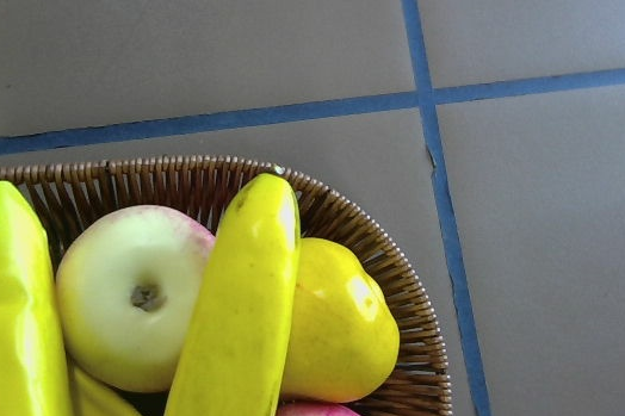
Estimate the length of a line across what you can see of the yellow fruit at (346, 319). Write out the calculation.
Real size ~ 6.4 cm
Opposite edges: (336, 402), (355, 257)
Size in pixels = sqrt((355 - 336)**2 + (402 - 257)**2) = 146 px
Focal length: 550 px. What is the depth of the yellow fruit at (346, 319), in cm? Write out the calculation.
Depth = focal length * real size / size in pixels = 550 * 6.4 / 146 = 24.1 cm
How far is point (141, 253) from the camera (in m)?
0.23
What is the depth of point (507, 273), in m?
0.33
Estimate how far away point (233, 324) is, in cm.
19.6
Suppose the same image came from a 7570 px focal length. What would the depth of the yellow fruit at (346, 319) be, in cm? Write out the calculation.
Depth = focal length * real size / size in pixels = 7570 * 6.4 / 146 = 331.8 cm
